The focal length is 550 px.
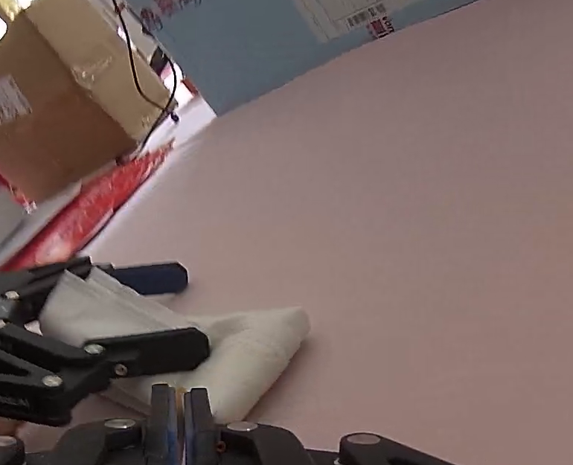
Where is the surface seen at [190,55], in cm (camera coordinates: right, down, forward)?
(-10.5, -20.6, 61.5)

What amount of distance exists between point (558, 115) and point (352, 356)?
0.509ft

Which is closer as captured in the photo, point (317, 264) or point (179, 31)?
point (317, 264)

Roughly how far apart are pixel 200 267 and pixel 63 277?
0.287 feet

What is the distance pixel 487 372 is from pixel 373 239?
10.9cm

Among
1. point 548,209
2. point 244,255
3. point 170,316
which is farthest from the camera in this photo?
point 244,255

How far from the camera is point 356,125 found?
1.257 ft

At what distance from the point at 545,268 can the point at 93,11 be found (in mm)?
844

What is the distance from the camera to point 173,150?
0.657m

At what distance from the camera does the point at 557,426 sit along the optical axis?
0.437ft

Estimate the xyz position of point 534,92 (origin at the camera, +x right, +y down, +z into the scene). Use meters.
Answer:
(0.136, -0.075, 0.273)

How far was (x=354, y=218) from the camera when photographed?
287mm

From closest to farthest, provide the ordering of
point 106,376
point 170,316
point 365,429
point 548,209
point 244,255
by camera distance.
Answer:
1. point 365,429
2. point 548,209
3. point 106,376
4. point 170,316
5. point 244,255

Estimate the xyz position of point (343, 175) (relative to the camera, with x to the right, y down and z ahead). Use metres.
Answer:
(0.035, -0.034, 0.332)

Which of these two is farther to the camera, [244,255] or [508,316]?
[244,255]

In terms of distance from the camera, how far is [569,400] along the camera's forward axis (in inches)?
5.40

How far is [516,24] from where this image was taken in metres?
0.351

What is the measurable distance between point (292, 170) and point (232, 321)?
0.167m

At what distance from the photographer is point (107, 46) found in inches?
32.88

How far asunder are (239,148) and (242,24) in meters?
0.157

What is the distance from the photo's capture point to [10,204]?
933 millimetres

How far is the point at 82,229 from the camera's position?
2.001 feet

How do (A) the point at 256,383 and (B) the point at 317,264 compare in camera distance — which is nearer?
(A) the point at 256,383
